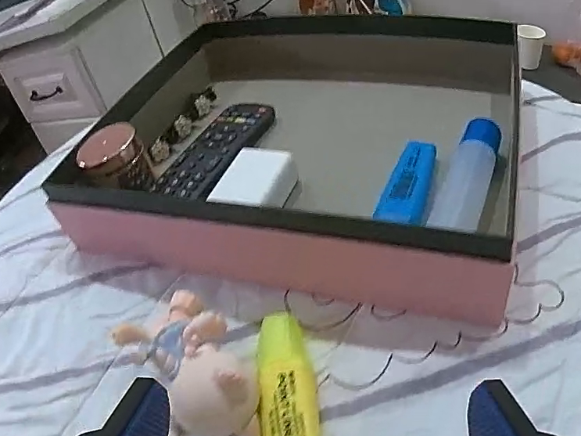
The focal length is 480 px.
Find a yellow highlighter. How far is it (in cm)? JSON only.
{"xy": [287, 377], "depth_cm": 21.0}
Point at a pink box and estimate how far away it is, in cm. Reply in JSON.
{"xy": [353, 88], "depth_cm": 37.9}
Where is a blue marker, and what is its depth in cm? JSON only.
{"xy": [404, 197], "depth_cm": 26.2}
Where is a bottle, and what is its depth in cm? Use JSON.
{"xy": [465, 187], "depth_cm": 25.3}
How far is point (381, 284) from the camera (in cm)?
22.8
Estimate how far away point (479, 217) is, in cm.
24.6
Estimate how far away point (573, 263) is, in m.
0.235
